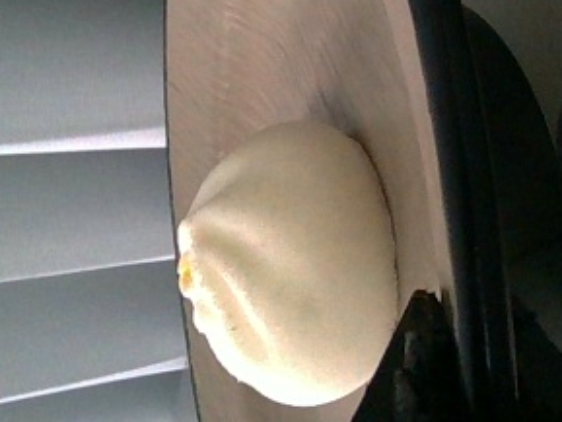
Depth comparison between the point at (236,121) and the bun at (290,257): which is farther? The point at (236,121).
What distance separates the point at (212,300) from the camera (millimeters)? 159 millimeters.
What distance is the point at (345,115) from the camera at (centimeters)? 17 centimeters.
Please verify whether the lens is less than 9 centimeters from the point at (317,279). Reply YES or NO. NO.
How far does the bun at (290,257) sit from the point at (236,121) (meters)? 0.10 meters.
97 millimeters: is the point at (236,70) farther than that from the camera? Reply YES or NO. YES.
